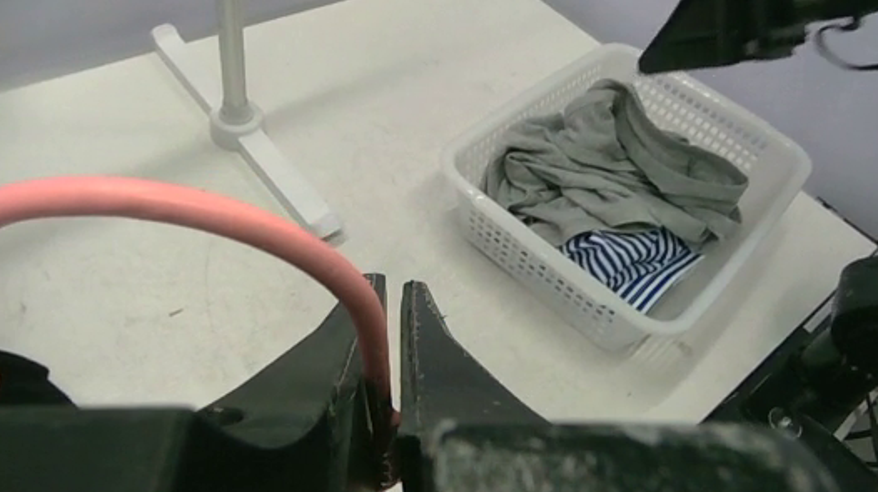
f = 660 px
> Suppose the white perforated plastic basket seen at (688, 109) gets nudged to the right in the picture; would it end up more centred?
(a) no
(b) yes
a
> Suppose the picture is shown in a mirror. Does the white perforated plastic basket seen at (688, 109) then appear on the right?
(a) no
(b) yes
a
